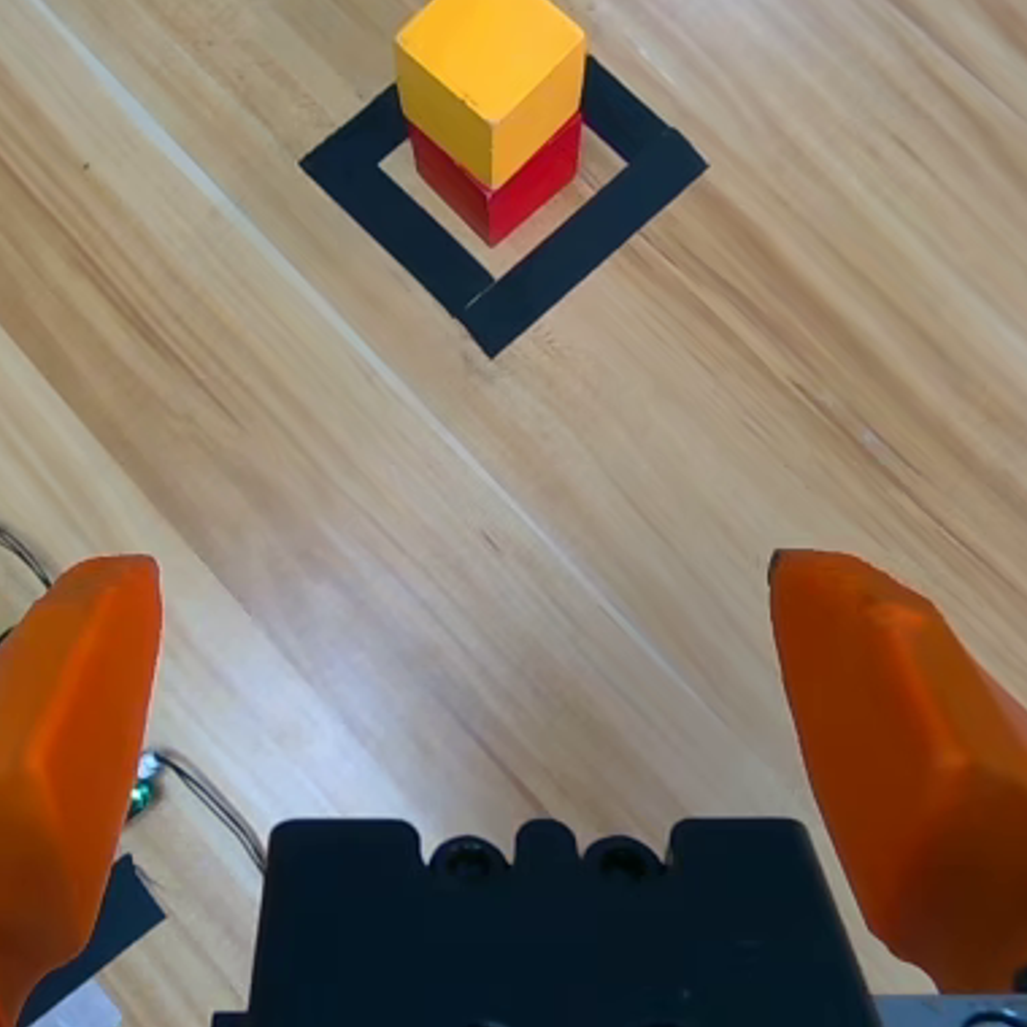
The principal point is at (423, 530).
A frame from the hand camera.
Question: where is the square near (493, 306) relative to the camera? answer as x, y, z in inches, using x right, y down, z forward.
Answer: (0.9, -3.0, 14.4)

